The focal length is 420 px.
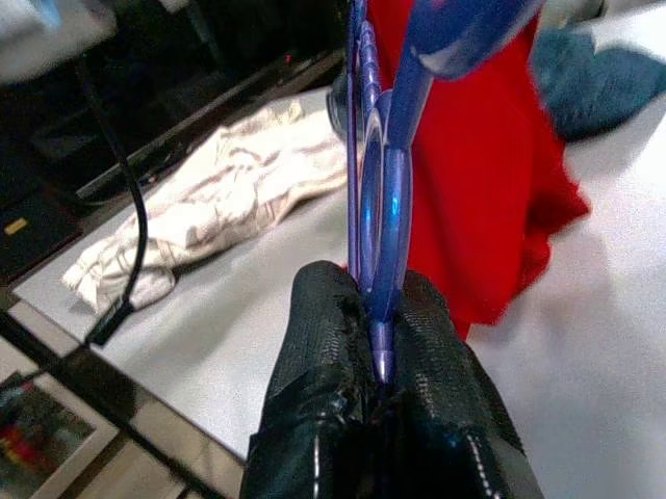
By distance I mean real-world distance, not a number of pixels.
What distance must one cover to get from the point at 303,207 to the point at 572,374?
35.3 cm

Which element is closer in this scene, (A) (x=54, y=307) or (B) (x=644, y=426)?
(B) (x=644, y=426)

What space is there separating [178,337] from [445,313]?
0.37 meters

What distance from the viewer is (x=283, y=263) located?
422 mm

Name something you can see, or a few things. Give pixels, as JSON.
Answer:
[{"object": "hanger", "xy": [380, 207]}]

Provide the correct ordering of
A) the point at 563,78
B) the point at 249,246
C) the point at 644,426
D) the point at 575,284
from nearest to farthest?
the point at 644,426 < the point at 575,284 < the point at 563,78 < the point at 249,246

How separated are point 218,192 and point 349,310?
480mm

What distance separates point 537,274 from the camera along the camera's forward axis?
0.26 meters

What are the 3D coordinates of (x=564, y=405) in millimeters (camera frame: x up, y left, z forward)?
(-76, -108, 199)

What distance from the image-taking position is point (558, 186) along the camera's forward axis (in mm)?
251

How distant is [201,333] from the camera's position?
385 millimetres

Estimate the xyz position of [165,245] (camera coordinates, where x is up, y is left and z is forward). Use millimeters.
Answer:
(0, 186, 459)

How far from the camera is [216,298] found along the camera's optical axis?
1.382 feet

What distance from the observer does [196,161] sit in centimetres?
74.1

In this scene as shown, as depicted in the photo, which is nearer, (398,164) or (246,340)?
(398,164)

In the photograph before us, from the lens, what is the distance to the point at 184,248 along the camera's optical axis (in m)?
0.45

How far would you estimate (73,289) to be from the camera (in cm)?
53.6

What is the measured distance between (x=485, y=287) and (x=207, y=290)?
0.32 metres
